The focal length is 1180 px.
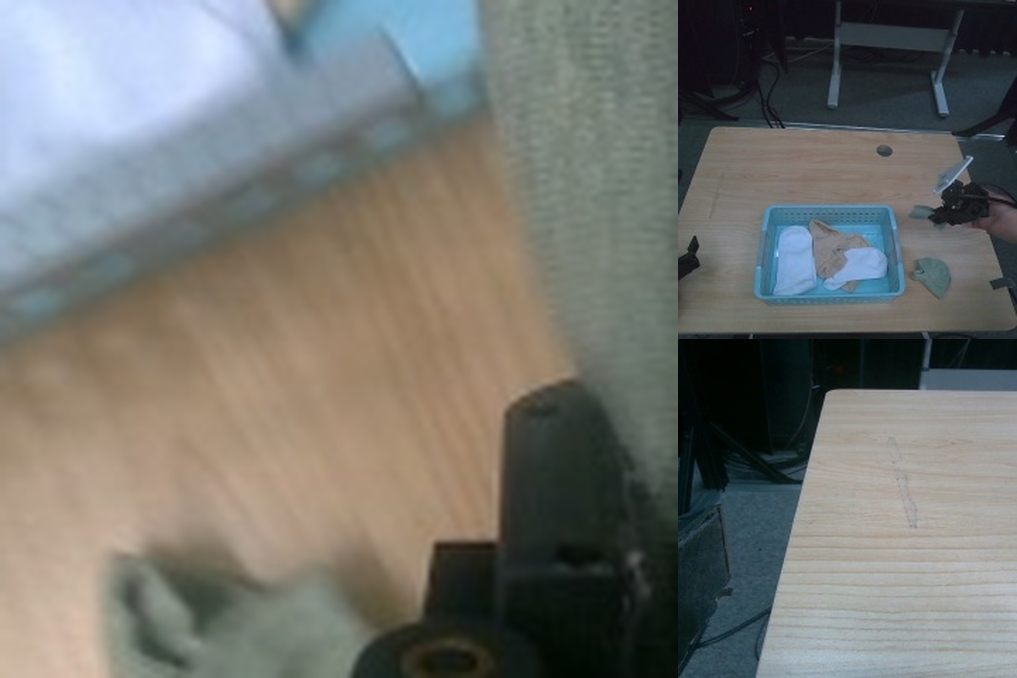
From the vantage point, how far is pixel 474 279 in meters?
0.252

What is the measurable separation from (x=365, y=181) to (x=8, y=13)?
7.6 centimetres

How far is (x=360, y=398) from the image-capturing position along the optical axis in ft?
0.824

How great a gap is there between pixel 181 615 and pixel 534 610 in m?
0.158

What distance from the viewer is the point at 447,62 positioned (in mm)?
173

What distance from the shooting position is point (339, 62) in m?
0.176

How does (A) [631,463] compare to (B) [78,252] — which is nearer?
(A) [631,463]

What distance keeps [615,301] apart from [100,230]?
0.345ft

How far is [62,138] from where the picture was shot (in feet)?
0.791

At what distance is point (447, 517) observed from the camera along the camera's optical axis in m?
0.245

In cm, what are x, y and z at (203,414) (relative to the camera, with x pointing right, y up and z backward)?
(-2.7, -1.6, -25.4)

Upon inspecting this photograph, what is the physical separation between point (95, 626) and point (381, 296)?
91mm

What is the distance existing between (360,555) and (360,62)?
0.111 metres

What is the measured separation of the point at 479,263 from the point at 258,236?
4.8cm

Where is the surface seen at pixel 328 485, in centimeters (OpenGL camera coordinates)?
(-0.2, -3.1, -24.9)

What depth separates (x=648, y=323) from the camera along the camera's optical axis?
8.7cm

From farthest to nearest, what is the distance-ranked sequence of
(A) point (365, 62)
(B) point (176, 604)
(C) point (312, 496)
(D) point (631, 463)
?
(C) point (312, 496), (B) point (176, 604), (A) point (365, 62), (D) point (631, 463)

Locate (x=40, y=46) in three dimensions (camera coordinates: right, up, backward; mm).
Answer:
(-56, 56, -243)

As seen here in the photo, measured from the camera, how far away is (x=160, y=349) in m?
0.257

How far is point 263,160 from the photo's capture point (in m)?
0.177

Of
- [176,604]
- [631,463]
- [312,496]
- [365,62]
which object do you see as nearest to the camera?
[631,463]

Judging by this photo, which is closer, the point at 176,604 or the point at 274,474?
the point at 176,604
